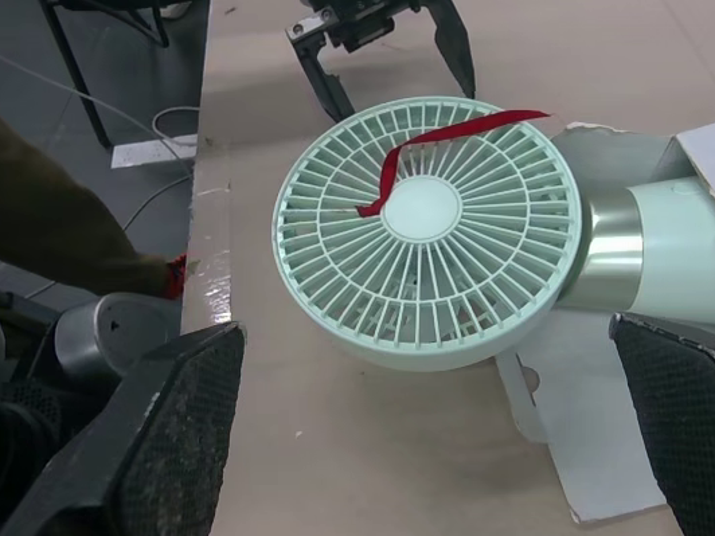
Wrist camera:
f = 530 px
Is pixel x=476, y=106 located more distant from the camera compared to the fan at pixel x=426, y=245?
Yes

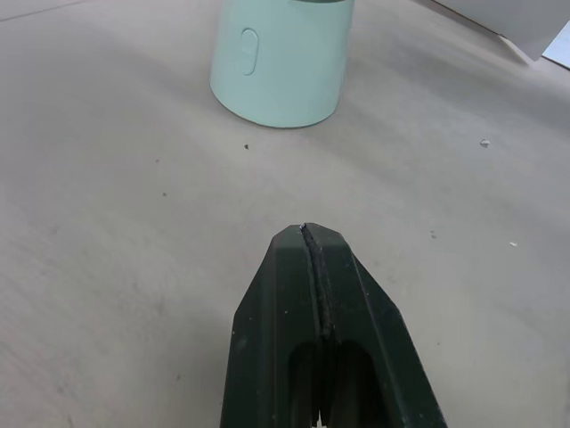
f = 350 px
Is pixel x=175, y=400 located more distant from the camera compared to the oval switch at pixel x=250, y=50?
No

